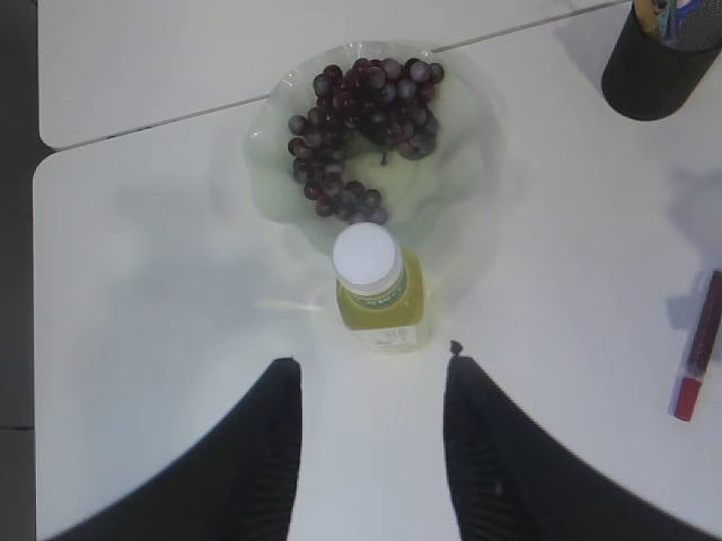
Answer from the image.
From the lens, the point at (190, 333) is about 53.4 centimetres away.
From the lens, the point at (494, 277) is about 50.6 centimetres away.
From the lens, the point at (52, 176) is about 61.5 centimetres away.
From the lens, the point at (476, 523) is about 9.3 centimetres away.
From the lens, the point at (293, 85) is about 54.6 centimetres away.
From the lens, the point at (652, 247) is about 49.3 centimetres away.
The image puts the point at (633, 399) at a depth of 45.8 centimetres.
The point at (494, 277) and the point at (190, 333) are 29.3 centimetres apart.
